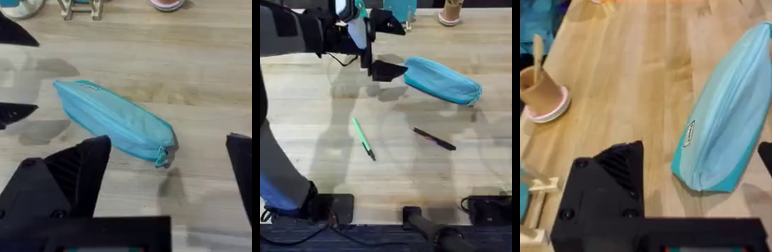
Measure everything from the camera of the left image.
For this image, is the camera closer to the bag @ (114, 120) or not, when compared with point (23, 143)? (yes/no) yes
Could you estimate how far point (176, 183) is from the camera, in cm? 44.4
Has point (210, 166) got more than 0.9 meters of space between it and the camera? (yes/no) no
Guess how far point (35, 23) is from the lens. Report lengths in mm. 613
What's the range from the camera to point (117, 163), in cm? 47.8
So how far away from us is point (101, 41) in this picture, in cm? 56.3
